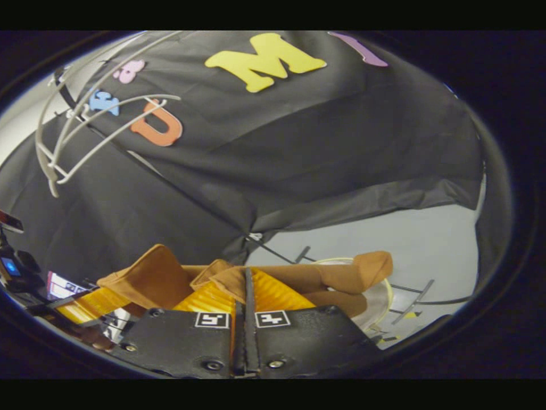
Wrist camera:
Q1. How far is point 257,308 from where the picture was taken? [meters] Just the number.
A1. 0.088

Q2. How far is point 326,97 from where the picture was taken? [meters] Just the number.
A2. 0.758

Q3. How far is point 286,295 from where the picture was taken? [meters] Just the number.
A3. 0.101

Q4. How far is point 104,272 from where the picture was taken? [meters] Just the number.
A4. 0.755

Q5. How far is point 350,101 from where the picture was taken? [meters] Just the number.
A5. 0.742

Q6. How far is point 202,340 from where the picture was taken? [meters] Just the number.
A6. 0.051

